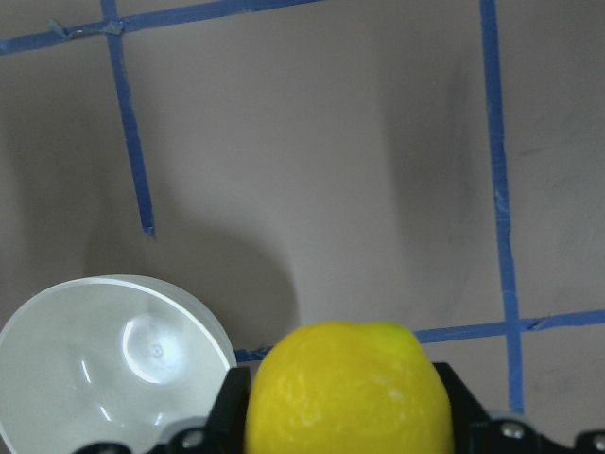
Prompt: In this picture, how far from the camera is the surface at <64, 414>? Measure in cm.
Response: Around 30.1 centimeters

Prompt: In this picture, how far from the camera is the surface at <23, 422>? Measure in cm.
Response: Around 27.9 centimeters

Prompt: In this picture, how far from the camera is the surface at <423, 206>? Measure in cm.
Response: Around 29.9 centimeters

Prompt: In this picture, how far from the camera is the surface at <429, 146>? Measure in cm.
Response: Around 29.2 centimeters

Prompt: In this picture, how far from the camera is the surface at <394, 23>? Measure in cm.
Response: Around 28.1 centimeters

